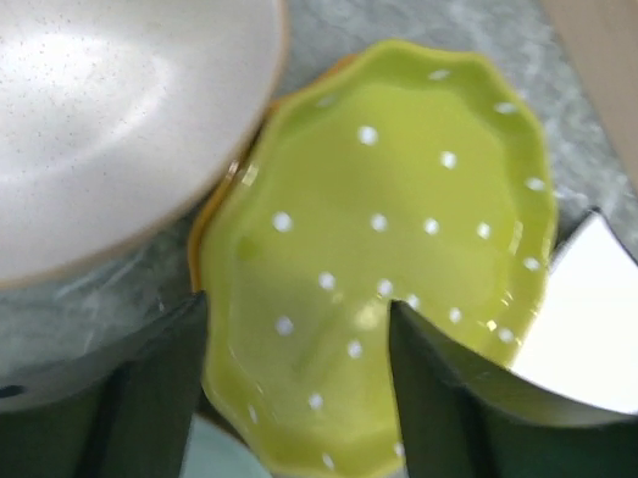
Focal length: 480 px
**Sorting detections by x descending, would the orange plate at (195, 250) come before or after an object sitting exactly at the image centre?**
after

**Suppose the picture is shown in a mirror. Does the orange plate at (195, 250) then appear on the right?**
yes

